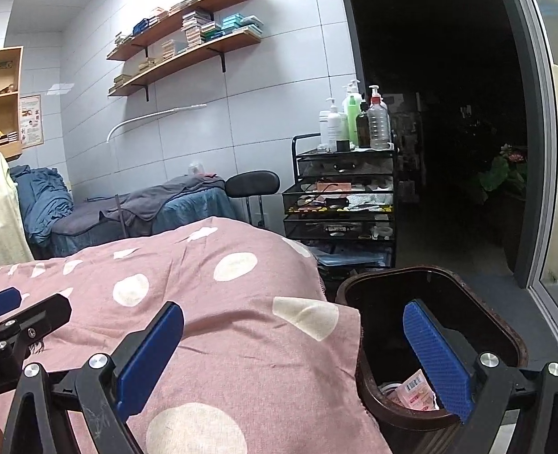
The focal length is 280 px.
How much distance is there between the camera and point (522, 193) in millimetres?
1376

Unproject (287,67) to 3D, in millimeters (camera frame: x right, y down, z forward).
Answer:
(35, -835, 1270)

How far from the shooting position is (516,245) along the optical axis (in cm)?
141.6

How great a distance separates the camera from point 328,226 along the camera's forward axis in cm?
79.3

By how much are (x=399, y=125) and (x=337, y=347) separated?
126.72 inches

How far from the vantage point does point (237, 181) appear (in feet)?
4.839

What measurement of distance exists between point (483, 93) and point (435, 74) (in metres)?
0.546

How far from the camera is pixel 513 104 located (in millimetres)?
1712

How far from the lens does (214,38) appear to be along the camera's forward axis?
1201mm

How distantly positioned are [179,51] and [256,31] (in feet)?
1.546

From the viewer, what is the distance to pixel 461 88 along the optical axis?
2058 millimetres

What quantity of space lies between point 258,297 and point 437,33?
9.028 feet

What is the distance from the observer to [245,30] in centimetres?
110.5

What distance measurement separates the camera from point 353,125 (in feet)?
3.060

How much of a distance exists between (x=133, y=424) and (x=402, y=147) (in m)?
3.389

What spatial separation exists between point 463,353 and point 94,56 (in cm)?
297.7

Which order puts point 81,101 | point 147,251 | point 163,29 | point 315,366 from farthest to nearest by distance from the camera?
point 81,101, point 163,29, point 147,251, point 315,366

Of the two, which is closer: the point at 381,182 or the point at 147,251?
the point at 147,251

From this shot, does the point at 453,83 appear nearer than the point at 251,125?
No

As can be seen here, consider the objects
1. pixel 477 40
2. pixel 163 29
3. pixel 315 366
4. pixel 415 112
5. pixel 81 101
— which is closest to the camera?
pixel 315 366

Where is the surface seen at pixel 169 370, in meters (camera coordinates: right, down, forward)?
(-0.095, 0.123, 0.199)

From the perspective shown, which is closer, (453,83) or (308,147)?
(308,147)

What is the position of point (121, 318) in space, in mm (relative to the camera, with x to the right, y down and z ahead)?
(-247, 141, 361)
